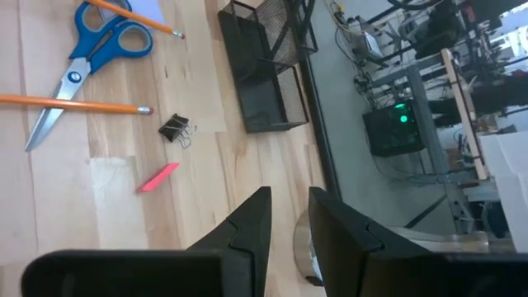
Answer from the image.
Measured sideways from the fingers, the position of the pencil @ <8, 99> is 225 millimeters to the left.
The in-plane displacement between the gripper axis and the steel scissor blade @ <74, 77> amounts to 198 millimeters to the left and 30 millimeters up.
Along where the gripper points, the separation between its tips and the steel scissor blade @ <74, 77> is 172 millimeters.
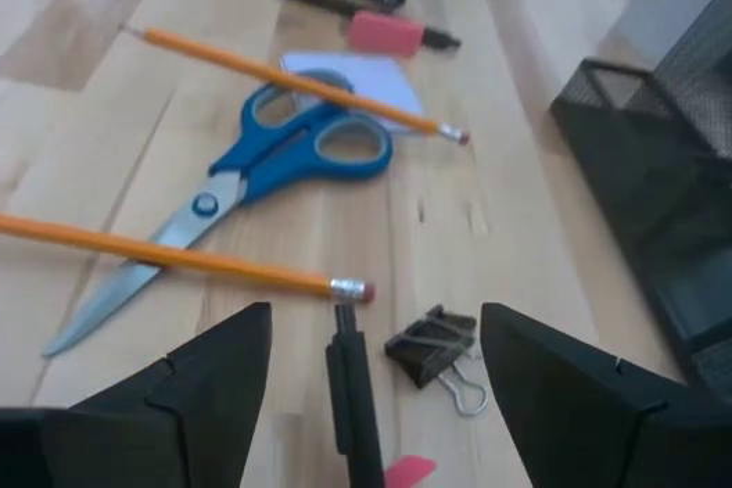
Measured sideways from the fingers, the position of the scissors is 39 millimeters to the left.
The in-plane displacement between the gripper axis and the pencil @ <161, 38> amounts to 97 millimeters to the left and 72 millimeters up.
Along where the gripper points, the separation between its tips and the scissors is 120 millimeters.
